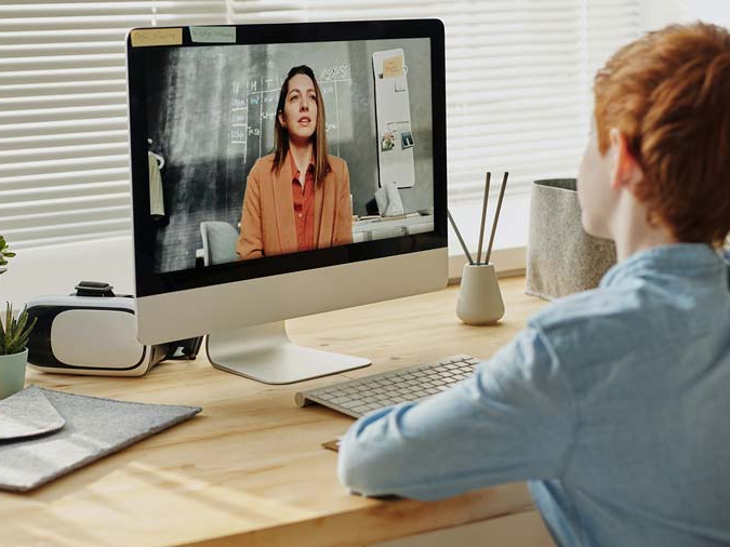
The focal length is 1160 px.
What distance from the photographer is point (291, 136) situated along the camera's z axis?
5.45 ft

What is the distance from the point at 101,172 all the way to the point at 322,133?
63 cm

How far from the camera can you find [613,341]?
1032mm

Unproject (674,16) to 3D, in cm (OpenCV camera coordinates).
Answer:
(75, -62, 280)

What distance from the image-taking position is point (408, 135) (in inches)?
71.1

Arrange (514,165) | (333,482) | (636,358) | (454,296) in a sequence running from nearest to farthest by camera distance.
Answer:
(636,358) → (333,482) → (454,296) → (514,165)

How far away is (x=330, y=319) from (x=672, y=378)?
1.10 meters

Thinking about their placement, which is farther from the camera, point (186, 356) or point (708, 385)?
point (186, 356)

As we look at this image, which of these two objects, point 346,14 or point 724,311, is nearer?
point 724,311

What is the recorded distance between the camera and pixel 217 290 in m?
1.62

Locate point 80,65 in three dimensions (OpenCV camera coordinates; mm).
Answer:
(-516, -378, 2110)

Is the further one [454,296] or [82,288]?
[454,296]

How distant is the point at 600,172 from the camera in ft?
3.79

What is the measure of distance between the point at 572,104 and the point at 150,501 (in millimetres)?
1786

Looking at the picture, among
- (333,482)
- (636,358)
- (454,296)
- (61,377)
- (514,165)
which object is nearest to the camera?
(636,358)

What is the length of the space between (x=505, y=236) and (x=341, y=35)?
980 millimetres

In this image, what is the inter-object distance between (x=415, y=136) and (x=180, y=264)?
1.50 ft

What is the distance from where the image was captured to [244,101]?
5.28 feet

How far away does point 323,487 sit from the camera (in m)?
1.25

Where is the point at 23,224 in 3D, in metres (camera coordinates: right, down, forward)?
(-0.62, -0.09, 2.11)

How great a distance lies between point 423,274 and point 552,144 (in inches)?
37.9

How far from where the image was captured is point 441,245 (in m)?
1.88

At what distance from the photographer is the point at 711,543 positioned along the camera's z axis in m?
1.10
